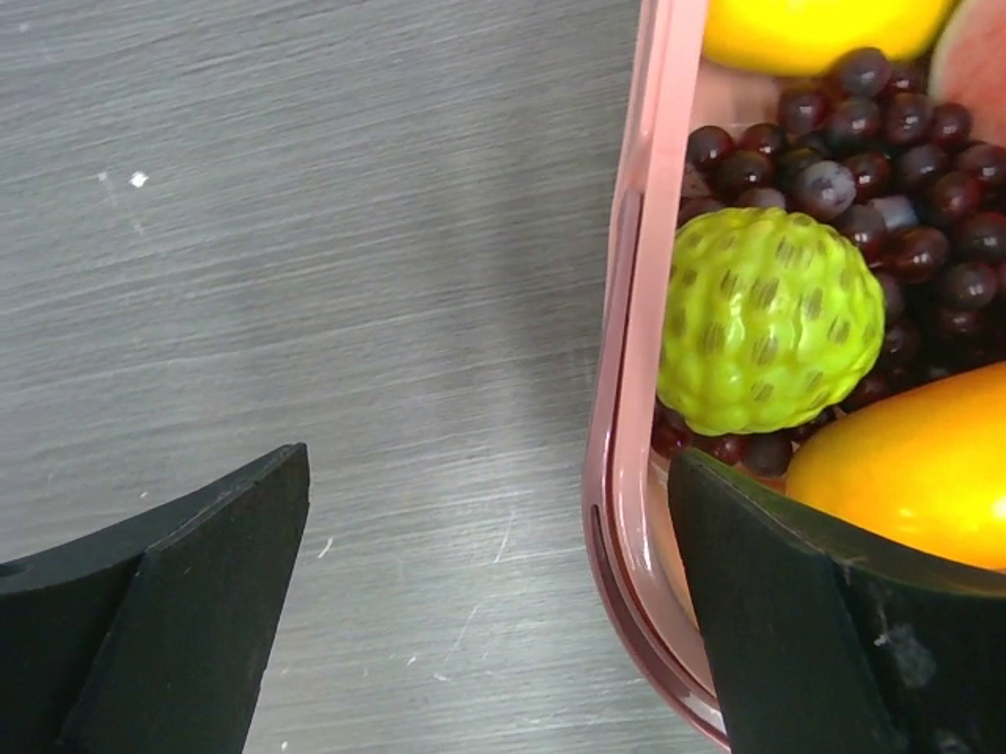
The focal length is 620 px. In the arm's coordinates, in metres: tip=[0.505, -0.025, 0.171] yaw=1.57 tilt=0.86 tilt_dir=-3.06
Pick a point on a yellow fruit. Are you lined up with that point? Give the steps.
Yellow fruit: pixel (780, 38)
Spot straight below the gripper: (519, 414)
Gap right in the image ≈ 0.099 m
Gap up in the image ≈ 0.143 m
Image right, in the arm's axes = (cos(yaw), sin(yaw)) = (cos(1.57), sin(1.57)) = (0.001, 1.000)
Image up, in the arm's axes = (-sin(yaw), cos(yaw)) = (-1.000, 0.001)
Move = gap right · image right + gap up · image up = 0.099 · (0.001, 1.000) + 0.143 · (-1.000, 0.001) = (-0.143, 0.099) m
Target = tip + move = (0.505, -0.025) + (-0.143, 0.099) = (0.362, 0.074) m
Distance to move = √((-0.143)² + 0.099²) = 0.174 m
Lined up (within 0.02 m)? 0.174 ≥ 0.02, so no
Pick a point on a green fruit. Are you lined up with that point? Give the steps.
Green fruit: pixel (774, 318)
Spot straight below the gripper: (519, 414)
Gap right in the image ≈ 0.078 m
Gap up in the image ≈ 0.036 m
Image right, in the arm's axes = (cos(yaw), sin(yaw)) = (cos(1.57), sin(1.57)) = (0.001, 1.000)
Image up, in the arm's axes = (-sin(yaw), cos(yaw)) = (-1.000, 0.001)
Move = gap right · image right + gap up · image up = 0.078 · (0.001, 1.000) + 0.036 · (-1.000, 0.001) = (-0.036, 0.078) m
Target = tip + move = (0.505, -0.025) + (-0.036, 0.078) = (0.469, 0.053) m
Distance to move = √((-0.036)² + 0.078²) = 0.086 m
Lined up (within 0.02 m)? 0.086 ≥ 0.02, so no
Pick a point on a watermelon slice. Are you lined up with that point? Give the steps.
Watermelon slice: pixel (969, 55)
Spot straight below the gripper: (519, 414)
Gap right in the image ≈ 0.163 m
Gap up in the image ≈ 0.133 m
Image right, in the arm's axes = (cos(yaw), sin(yaw)) = (cos(1.57), sin(1.57)) = (0.001, 1.000)
Image up, in the arm's axes = (-sin(yaw), cos(yaw)) = (-1.000, 0.001)
Move = gap right · image right + gap up · image up = 0.163 · (0.001, 1.000) + 0.133 · (-1.000, 0.001) = (-0.133, 0.163) m
Target = tip + move = (0.505, -0.025) + (-0.133, 0.163) = (0.372, 0.138) m
Distance to move = √((-0.133)² + 0.163²) = 0.210 m
Lined up (within 0.02 m)? 0.210 ≥ 0.02, so no
